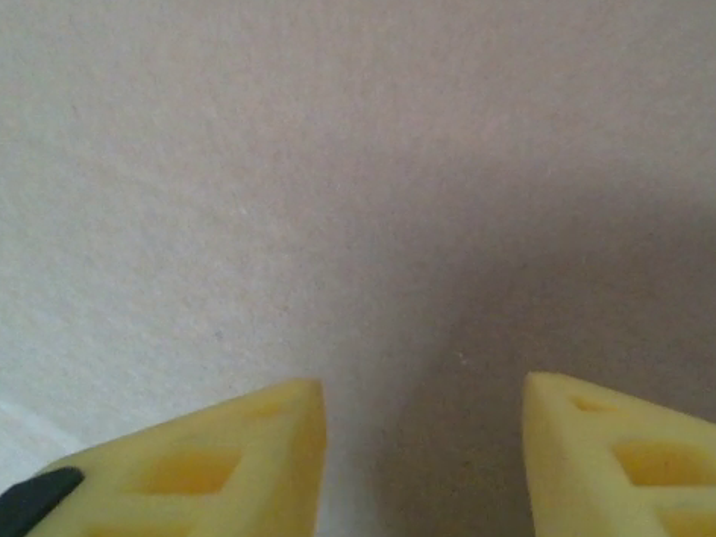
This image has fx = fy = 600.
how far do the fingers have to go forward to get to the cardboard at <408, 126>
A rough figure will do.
4 inches along the approach axis.
